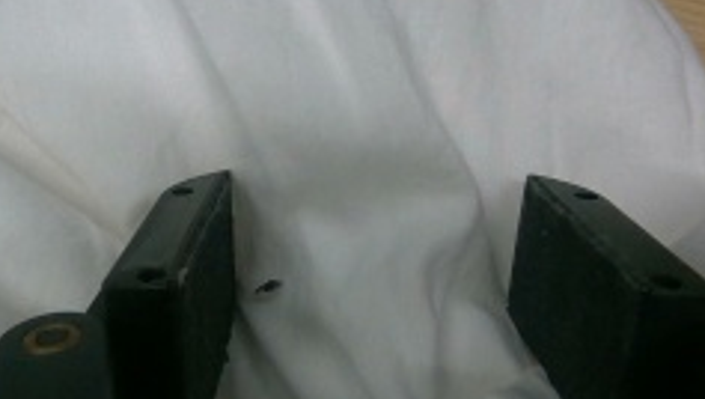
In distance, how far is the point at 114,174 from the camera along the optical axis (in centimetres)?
12.1

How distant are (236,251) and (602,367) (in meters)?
0.060

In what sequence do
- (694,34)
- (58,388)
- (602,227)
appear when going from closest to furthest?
(58,388), (602,227), (694,34)

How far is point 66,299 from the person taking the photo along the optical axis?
0.103 metres

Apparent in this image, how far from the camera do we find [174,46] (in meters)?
0.135

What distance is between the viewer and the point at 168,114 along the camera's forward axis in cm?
12.7

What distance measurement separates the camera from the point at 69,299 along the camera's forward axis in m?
0.103

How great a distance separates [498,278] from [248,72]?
0.063 meters

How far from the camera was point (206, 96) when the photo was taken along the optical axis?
12.7cm

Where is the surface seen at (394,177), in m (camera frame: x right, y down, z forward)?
(0.007, -0.004, 0.115)

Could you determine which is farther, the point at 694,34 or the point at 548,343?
the point at 694,34

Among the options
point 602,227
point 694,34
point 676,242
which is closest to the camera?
point 602,227

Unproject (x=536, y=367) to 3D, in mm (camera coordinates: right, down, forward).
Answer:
(26, 24, 95)

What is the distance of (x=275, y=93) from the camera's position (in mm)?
126

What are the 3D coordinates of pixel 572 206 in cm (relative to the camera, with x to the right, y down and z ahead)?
(3.0, 0.1, 9.0)

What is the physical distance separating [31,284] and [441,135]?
0.248 feet

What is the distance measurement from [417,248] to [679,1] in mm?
102

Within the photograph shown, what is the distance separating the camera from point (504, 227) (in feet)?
0.366

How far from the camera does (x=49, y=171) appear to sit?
123mm

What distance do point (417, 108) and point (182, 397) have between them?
0.071 metres

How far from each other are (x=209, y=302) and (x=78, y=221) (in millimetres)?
43

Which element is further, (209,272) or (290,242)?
(290,242)

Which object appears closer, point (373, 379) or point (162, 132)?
point (373, 379)
